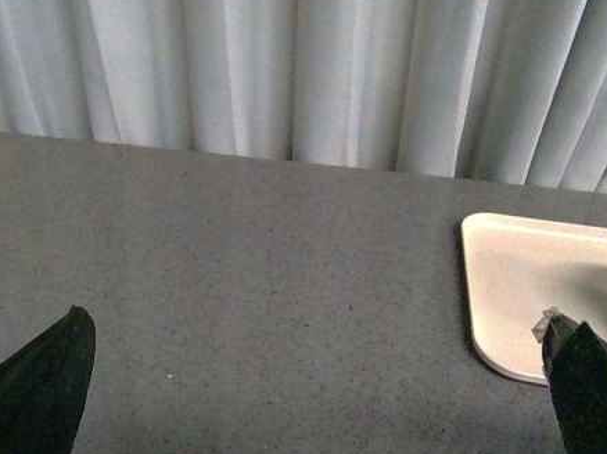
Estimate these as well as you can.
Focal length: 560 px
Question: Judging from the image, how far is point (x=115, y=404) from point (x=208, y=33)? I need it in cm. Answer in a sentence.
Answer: The segment joining point (x=115, y=404) and point (x=208, y=33) has a length of 42.1 cm.

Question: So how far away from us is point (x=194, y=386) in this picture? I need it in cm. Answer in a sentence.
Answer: The camera is separated from point (x=194, y=386) by 38.7 cm.

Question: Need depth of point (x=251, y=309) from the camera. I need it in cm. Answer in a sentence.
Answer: Looking through the camera, point (x=251, y=309) is about 46.2 cm away.

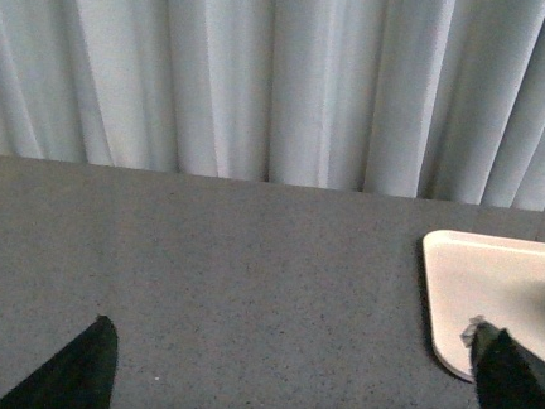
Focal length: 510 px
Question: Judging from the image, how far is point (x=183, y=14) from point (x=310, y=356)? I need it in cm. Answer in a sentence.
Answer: The segment joining point (x=183, y=14) and point (x=310, y=356) has a length of 41.9 cm.

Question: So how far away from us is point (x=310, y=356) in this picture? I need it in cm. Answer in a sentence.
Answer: The camera is separated from point (x=310, y=356) by 41.7 cm.

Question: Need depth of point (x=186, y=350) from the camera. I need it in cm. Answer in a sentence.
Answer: Looking through the camera, point (x=186, y=350) is about 41.5 cm away.

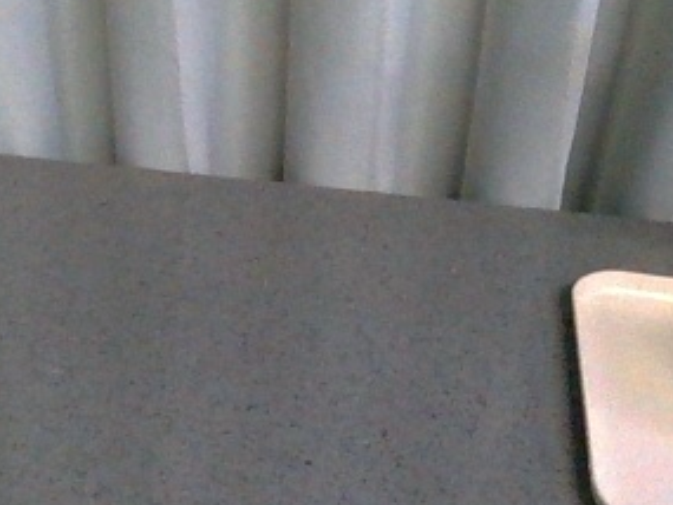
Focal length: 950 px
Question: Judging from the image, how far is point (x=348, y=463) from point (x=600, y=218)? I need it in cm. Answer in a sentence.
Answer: The segment joining point (x=348, y=463) and point (x=600, y=218) has a length of 34.3 cm.

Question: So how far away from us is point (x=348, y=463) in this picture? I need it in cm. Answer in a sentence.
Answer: The camera is separated from point (x=348, y=463) by 45.0 cm.

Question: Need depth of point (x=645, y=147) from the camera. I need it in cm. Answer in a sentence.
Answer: Looking through the camera, point (x=645, y=147) is about 68.2 cm away.

